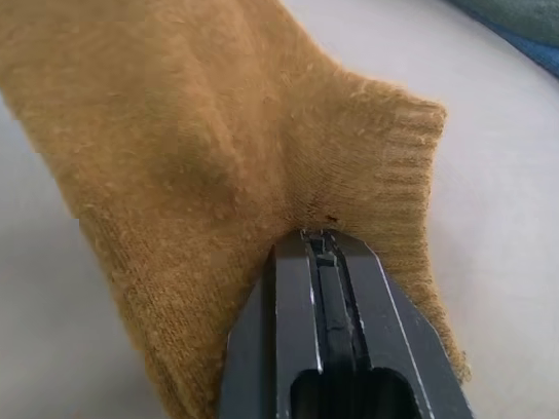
Q1. For this image, determine the depth of the surface at (42, 328). [metres] Digits only.
A1. 0.083

Q2. Now find how far the surface at (142, 228) is from the surface at (2, 210). [metres] Digits only.
A2. 0.039

Q3. Determine the distance from the surface at (255, 93) to the surface at (332, 347). [metres] Digits only.
A3. 0.066

Q4. Give the depth of the surface at (487, 362) relative to the camera. [metres] Digits only.
A4. 0.105

Q5. Camera-to-surface at (2, 210) range in metres? Digits only.
A5. 0.092

Q6. Not the pixel distance, the real one: how far is the surface at (42, 328) from the surface at (64, 354) in metres? Digits only.
A6. 0.008

